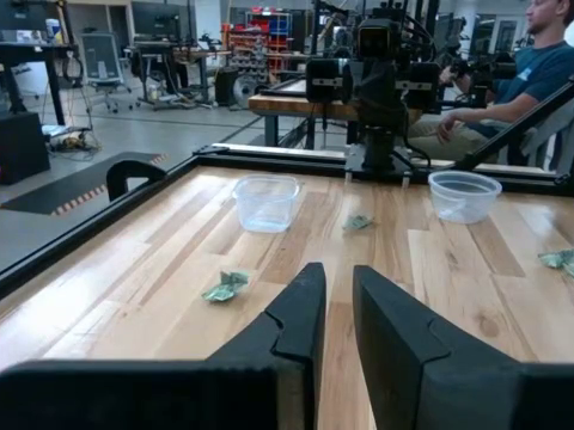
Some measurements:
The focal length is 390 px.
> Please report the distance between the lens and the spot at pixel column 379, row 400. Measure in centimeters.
8.0 cm
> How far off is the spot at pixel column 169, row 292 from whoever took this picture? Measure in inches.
16.3 in
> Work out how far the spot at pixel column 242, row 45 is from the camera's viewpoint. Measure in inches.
196.6 in
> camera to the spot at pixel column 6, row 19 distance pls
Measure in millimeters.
3322 mm
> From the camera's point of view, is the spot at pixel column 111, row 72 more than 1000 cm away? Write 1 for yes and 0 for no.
0
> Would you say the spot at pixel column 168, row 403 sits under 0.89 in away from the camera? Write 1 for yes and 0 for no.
0
